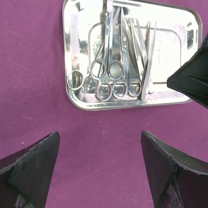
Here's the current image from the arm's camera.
Question: Point (64, 33) is how far from the camera? A rough figure will do. Tell me briefly.
Answer: Approximately 9 inches.

Question: the depth at the tray seen at (172, 39)? A rough figure will do. Tell me briefly.
Answer: Depth: 11 inches.

Question: Range to point (153, 89)? A rough figure will do. Tell me briefly.
Answer: Maybe 11 inches.

